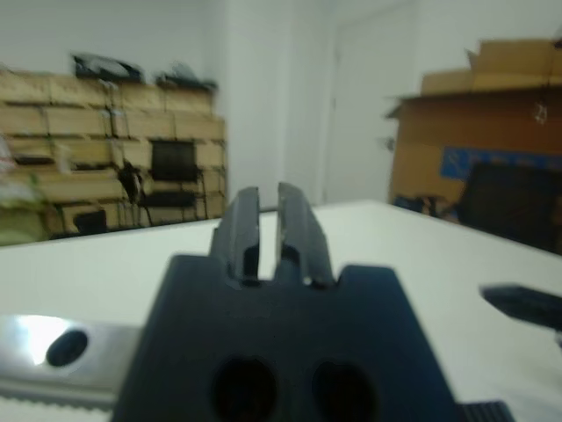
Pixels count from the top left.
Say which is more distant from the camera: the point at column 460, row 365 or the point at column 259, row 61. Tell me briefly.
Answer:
The farther one is the point at column 259, row 61.
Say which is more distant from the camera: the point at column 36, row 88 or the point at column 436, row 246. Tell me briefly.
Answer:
The farther one is the point at column 36, row 88.
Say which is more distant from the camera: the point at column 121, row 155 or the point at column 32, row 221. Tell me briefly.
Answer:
The farther one is the point at column 121, row 155.
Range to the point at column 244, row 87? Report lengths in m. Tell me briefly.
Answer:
Roughly 2.90 m.
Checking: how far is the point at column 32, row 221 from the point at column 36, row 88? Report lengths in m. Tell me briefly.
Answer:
Approximately 1.44 m.
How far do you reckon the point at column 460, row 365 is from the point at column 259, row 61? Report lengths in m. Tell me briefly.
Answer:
Looks like 3.21 m.
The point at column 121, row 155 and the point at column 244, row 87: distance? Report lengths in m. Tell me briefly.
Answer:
The distance is about 1.54 m.
